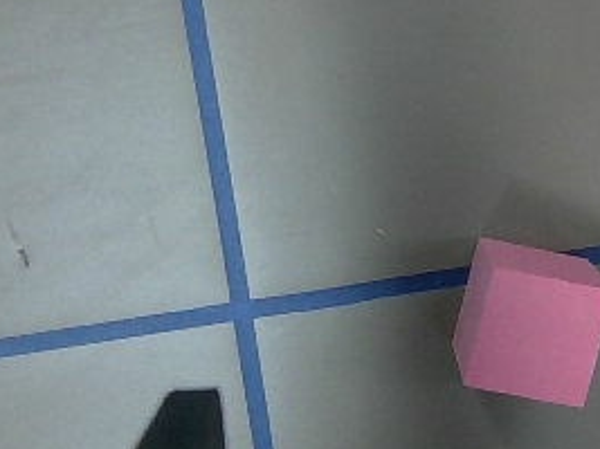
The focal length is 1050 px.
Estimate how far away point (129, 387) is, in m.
0.53
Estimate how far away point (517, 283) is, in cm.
48.2
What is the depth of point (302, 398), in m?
0.54
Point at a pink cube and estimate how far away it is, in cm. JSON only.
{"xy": [538, 306], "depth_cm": 48.5}
